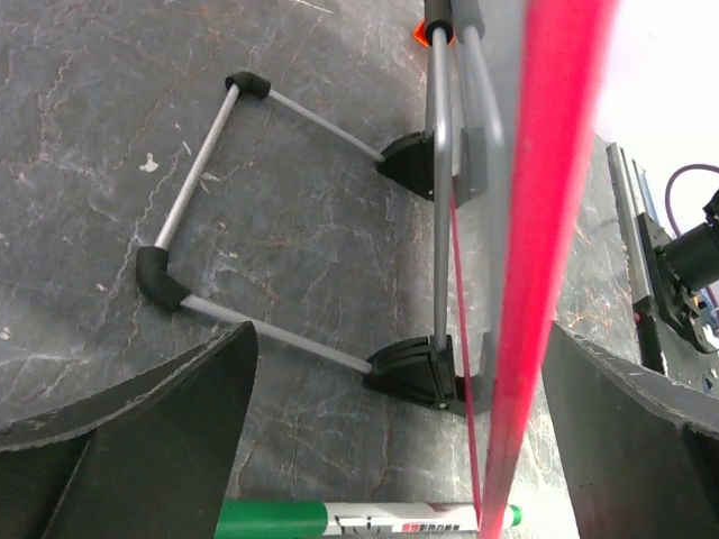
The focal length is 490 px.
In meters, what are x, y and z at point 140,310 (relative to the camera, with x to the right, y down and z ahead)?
(-0.076, 0.014, 0.178)

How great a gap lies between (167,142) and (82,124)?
0.033 metres

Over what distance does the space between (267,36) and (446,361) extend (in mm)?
242

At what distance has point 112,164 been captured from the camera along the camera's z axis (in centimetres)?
20.5

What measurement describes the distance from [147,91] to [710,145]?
2.656 ft

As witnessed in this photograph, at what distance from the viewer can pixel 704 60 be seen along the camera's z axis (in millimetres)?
640

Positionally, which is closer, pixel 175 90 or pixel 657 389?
pixel 657 389

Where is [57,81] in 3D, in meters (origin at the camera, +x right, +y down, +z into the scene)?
(-0.124, -0.078, 0.212)

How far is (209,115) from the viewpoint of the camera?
0.827ft

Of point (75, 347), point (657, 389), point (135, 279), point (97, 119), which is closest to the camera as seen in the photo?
point (657, 389)

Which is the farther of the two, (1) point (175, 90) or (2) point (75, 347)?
(1) point (175, 90)

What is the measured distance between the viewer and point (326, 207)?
26.5 centimetres

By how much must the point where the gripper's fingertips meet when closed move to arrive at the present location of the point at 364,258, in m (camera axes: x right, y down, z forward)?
(-0.009, -0.025, 0.111)

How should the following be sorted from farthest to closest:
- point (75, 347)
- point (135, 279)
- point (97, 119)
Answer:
point (97, 119) → point (135, 279) → point (75, 347)

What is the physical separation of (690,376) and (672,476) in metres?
0.440

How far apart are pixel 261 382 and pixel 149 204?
0.085m

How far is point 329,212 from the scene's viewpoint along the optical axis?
26.4cm

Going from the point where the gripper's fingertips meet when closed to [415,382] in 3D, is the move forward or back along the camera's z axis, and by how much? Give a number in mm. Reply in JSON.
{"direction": "forward", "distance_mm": 67}

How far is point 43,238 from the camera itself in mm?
174

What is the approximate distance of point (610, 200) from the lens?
0.567 meters

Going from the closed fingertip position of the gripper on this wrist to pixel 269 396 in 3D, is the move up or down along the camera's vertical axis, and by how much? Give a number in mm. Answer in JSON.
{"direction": "down", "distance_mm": 29}

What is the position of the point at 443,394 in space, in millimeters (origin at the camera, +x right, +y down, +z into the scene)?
(39, 58, 221)

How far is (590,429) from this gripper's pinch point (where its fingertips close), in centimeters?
6.3

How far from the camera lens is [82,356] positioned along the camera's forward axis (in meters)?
0.160

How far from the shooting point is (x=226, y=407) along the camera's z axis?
12.6 centimetres

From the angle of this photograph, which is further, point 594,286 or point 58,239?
point 594,286

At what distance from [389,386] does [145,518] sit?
0.137m
